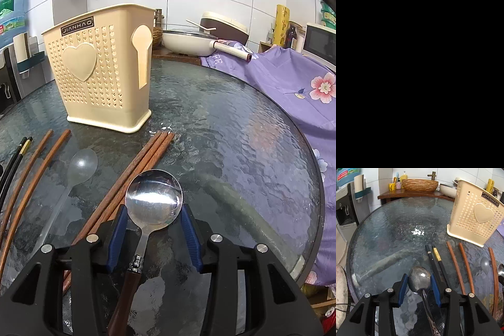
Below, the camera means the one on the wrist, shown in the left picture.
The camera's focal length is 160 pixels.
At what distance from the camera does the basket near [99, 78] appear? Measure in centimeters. Maybe 15.0 cm.
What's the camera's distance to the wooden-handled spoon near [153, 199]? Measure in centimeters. Roughly 12.6 cm.
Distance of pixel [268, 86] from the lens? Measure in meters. Close to 0.480 m.
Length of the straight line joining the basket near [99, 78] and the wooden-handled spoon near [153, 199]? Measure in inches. 5.8 in
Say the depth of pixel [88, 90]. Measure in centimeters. Close to 16.6 cm.
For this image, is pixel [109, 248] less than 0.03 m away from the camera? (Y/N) N
